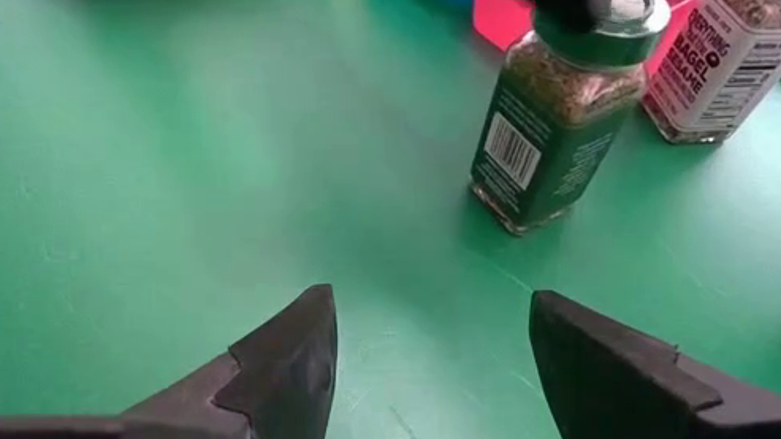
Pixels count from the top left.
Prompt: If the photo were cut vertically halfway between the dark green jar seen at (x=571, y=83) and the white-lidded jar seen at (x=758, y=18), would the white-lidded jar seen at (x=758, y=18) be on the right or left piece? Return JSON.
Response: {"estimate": "right"}

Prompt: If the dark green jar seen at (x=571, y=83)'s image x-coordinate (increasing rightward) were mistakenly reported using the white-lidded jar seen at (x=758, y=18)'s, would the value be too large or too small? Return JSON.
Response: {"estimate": "too large"}

